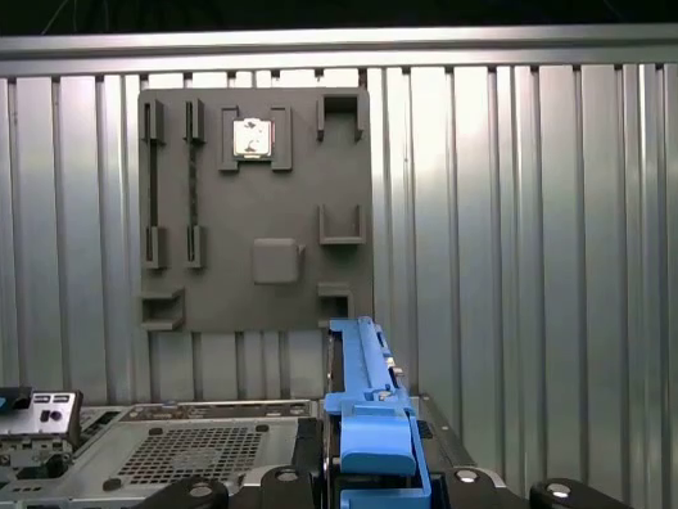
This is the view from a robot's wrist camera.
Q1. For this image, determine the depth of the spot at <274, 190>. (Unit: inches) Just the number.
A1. 17.7

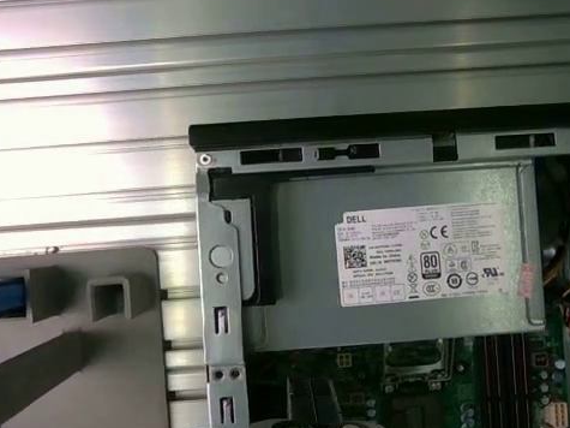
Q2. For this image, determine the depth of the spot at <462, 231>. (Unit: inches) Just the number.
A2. 8.5

